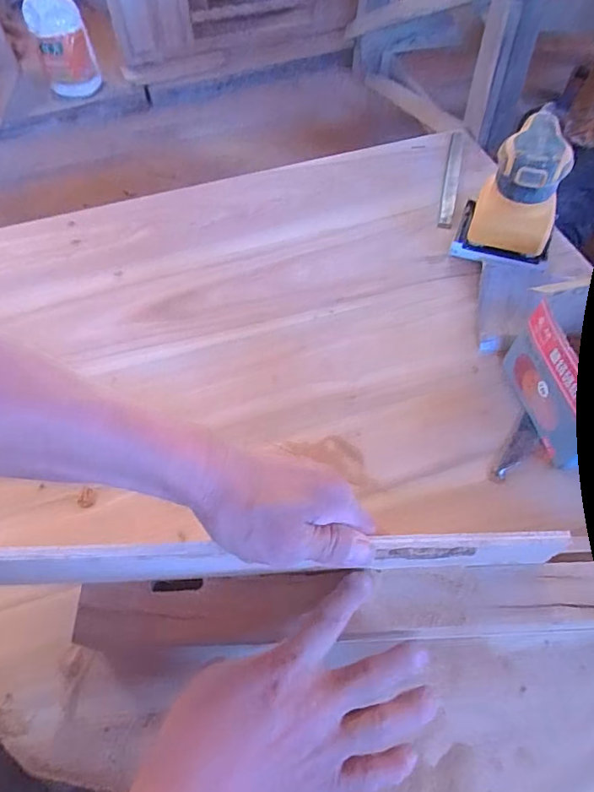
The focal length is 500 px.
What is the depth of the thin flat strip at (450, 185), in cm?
71.2
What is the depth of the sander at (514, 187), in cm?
59.0
